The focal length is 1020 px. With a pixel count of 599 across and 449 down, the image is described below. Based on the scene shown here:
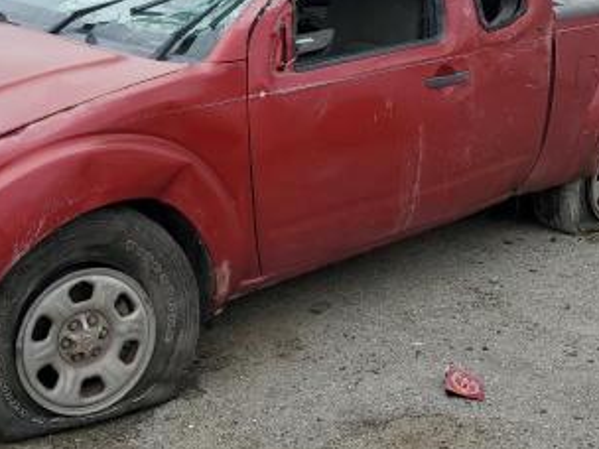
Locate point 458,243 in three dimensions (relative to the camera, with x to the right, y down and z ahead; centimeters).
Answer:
(82, 9, 544)

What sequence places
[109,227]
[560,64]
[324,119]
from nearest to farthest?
[109,227] → [324,119] → [560,64]

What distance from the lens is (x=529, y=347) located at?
13.9 ft

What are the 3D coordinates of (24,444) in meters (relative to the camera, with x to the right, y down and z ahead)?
(-0.88, 0.71, 3.26)

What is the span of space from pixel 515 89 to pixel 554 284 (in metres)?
0.95

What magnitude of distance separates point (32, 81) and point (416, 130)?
1623 millimetres

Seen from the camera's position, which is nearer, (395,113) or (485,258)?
(395,113)

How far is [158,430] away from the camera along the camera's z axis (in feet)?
11.3

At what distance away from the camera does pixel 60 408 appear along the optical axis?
3256 millimetres

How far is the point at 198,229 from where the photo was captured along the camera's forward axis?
3.46 m

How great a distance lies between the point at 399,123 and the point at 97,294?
148cm

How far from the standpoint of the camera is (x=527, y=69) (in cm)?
468

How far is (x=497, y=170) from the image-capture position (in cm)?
471

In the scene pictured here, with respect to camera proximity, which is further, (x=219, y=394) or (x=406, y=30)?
(x=406, y=30)

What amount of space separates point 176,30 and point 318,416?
4.77 ft

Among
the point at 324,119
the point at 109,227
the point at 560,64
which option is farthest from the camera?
the point at 560,64

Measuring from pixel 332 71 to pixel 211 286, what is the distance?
3.06 ft

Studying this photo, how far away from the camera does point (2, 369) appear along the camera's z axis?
3066mm

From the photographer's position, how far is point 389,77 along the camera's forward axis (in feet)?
13.2

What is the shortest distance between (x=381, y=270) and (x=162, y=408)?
172 cm

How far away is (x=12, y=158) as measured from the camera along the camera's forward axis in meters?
2.94

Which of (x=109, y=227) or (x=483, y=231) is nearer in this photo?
(x=109, y=227)

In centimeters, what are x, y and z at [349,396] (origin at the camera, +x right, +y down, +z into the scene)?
(18, 62, 375)
